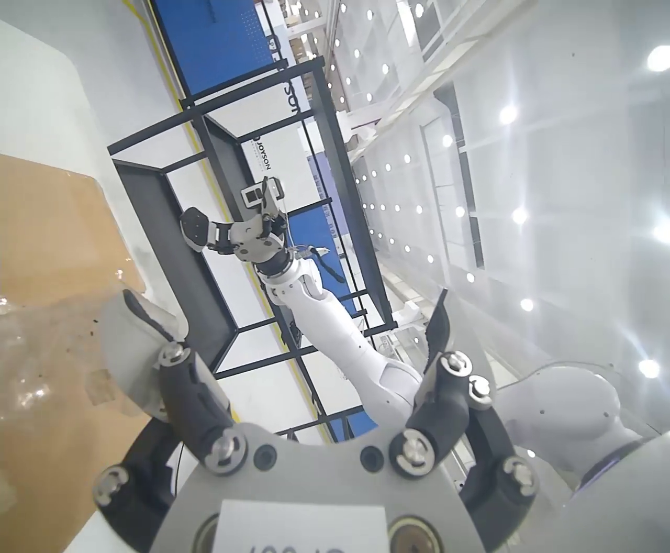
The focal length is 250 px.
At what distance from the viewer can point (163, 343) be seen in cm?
8.1

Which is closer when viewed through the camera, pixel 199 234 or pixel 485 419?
pixel 485 419

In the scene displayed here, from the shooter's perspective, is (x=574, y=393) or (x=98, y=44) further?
(x=98, y=44)

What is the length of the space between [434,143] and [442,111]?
540 millimetres

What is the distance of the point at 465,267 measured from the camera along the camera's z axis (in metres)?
5.206

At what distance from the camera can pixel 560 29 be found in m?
2.984

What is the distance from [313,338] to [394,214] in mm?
6197

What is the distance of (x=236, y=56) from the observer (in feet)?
7.838

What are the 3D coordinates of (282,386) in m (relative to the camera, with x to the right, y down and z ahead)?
(-0.429, 1.198, 2.838)

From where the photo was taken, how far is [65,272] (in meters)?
0.177

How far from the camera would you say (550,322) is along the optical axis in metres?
4.365

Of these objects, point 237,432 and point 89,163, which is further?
point 89,163

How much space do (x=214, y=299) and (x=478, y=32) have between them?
5.065 meters

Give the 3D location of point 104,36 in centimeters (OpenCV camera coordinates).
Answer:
(-150.6, -170.9, 152.6)

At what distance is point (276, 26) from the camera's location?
244.6cm

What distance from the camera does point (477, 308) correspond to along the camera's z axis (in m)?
5.454

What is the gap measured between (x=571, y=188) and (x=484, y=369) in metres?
5.468

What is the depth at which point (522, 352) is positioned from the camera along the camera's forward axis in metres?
4.827

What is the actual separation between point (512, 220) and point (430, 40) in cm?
325.8

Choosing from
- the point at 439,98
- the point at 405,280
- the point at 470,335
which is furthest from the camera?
the point at 405,280

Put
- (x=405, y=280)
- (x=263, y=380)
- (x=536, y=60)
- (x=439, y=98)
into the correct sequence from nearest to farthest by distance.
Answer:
(x=263, y=380), (x=536, y=60), (x=439, y=98), (x=405, y=280)

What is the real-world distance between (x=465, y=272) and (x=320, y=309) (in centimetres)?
577.6

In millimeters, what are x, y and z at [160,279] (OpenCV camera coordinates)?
(-345, -3, 536)
